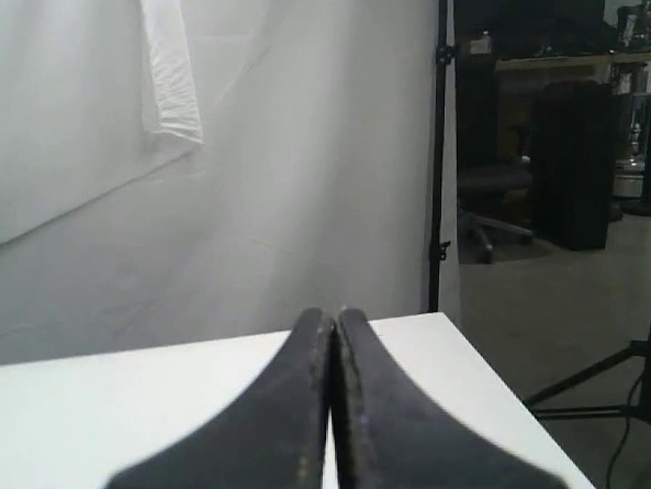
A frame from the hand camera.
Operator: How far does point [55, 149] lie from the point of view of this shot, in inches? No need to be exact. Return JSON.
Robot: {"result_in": 38}
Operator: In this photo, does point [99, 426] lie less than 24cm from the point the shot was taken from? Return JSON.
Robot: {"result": false}
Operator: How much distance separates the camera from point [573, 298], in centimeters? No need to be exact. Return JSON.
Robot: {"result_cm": 257}
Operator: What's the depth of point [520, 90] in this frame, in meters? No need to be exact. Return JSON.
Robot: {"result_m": 3.74}
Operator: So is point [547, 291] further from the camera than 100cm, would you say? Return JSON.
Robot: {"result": true}
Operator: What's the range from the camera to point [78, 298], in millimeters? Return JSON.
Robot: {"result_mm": 1029}
